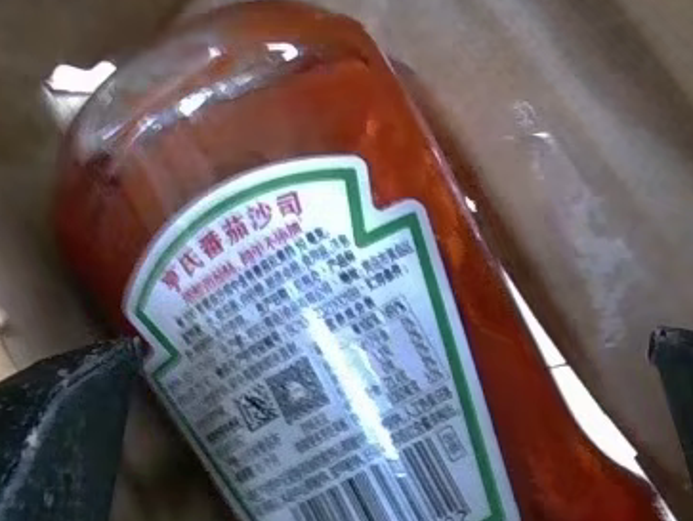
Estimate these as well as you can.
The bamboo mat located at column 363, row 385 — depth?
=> I can't answer that: there isn't a bamboo mat in the photo.
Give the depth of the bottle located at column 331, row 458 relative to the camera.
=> Depth: 9.5 cm.
